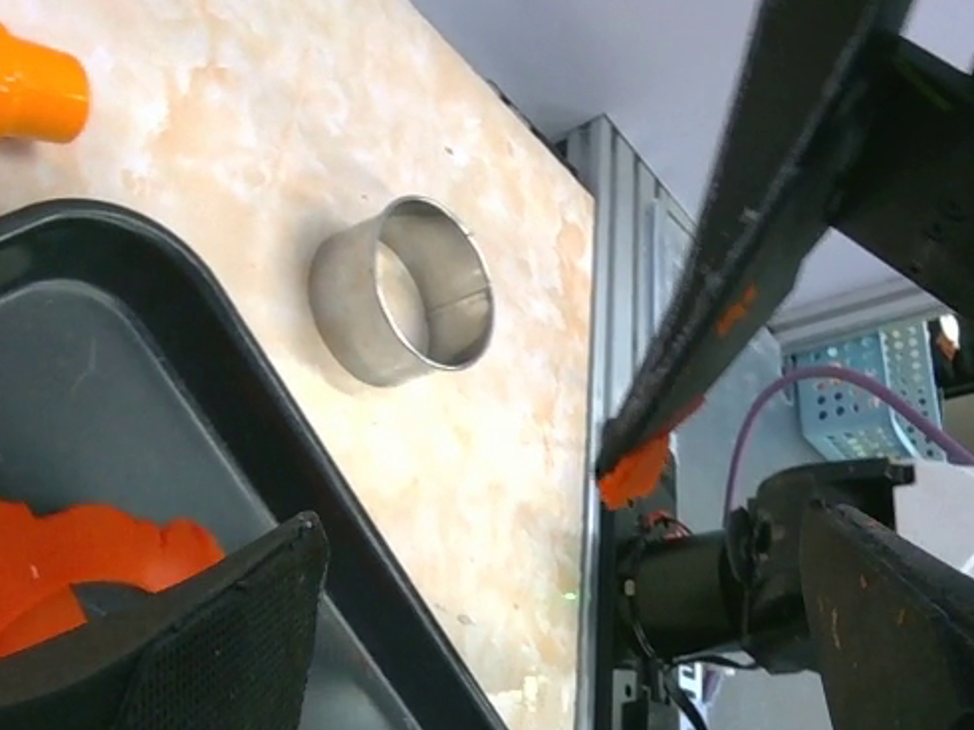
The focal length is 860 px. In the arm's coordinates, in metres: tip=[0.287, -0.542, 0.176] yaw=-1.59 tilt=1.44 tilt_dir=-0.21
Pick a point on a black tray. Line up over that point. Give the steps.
Black tray: at (32, 365)
Going straight down, the gripper lands at: (111, 640)
Offset right in the image ≈ -0.041 m
Offset up in the image ≈ 0.066 m
Image right, in the arm's axes = (cos(yaw), sin(yaw)) = (cos(-1.59), sin(-1.59)) = (-0.019, -1.000)
Image up, in the arm's axes = (-sin(yaw), cos(yaw)) = (1.000, -0.019)
Move = offset right × image right + offset up × image up = -0.041 × (-0.019, -1.000) + 0.066 × (1.000, -0.019) = (0.067, 0.040) m
New position = tip + move = (0.287, -0.542) + (0.067, 0.040) = (0.354, -0.502) m
Distance to move = √(0.067² + 0.040²) = 0.078 m
Lined up before moving (within 0.02 m)? 0.078 ≥ 0.02, so no
